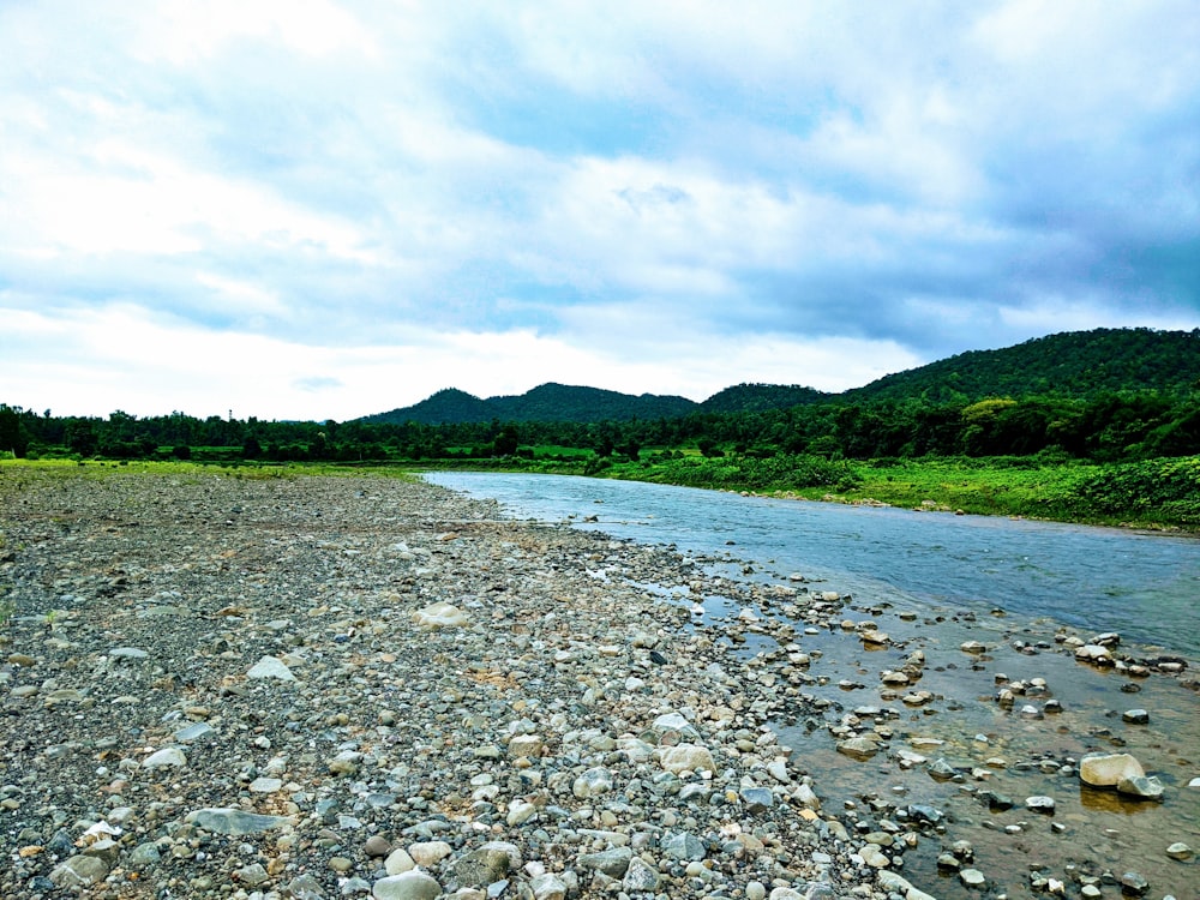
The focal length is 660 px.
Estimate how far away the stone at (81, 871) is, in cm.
454.1
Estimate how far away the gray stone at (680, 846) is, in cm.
539.1
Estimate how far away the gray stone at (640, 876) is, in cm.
494.1
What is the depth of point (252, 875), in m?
4.676
